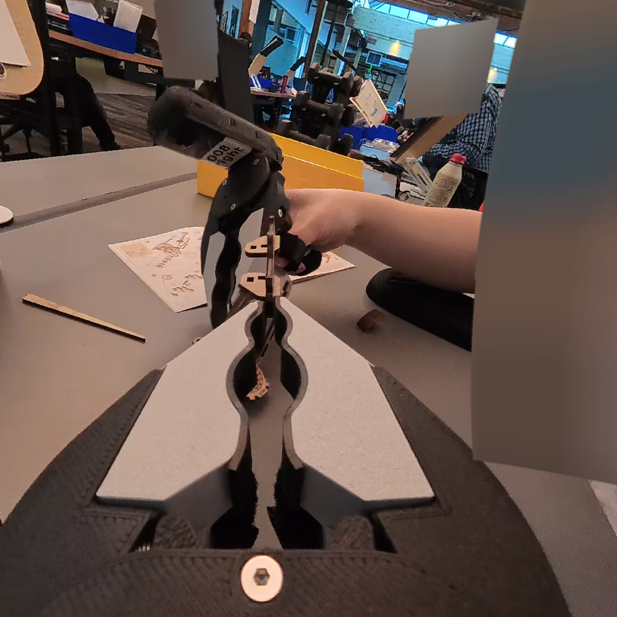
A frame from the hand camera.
The yellow bin seen at <312, 168> is how far from the surface at <313, 506>? I need it in inches. No need to be exact. Answer in JSON.
Answer:
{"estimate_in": 22}
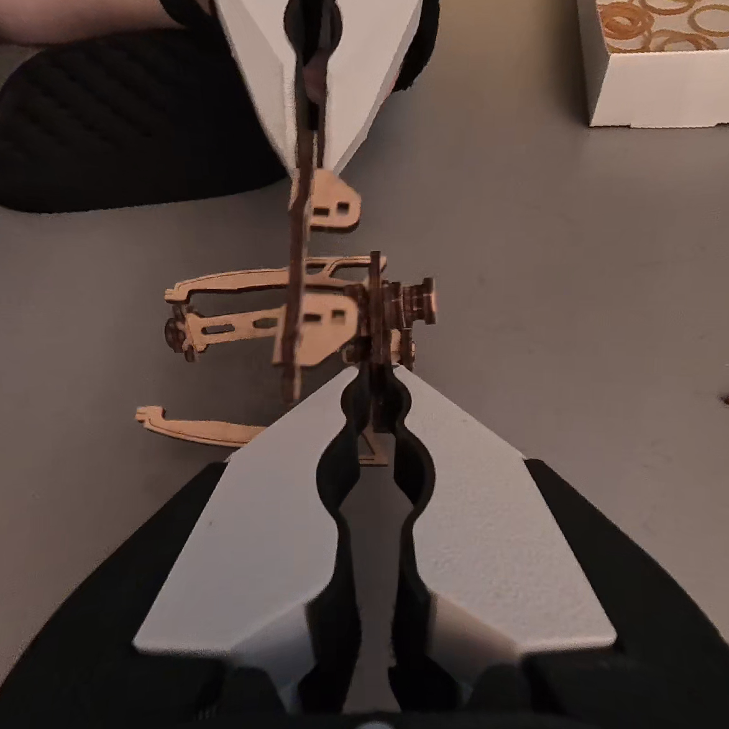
The grey table seen at <626, 294> is how far from the surface at <545, 534>? I need it in inches. No need to be exact. Answer in JSON.
Answer:
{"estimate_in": 6}
